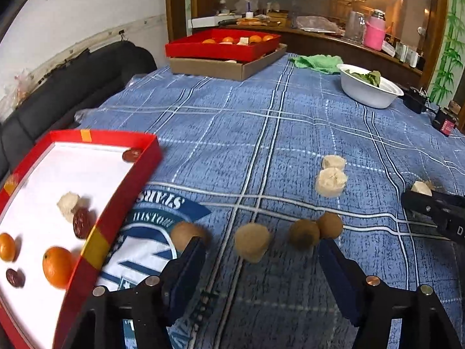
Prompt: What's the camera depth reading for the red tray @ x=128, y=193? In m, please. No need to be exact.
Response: Roughly 0.15 m from the viewpoint.

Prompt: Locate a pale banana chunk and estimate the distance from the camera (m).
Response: x=252, y=242, 0.13 m

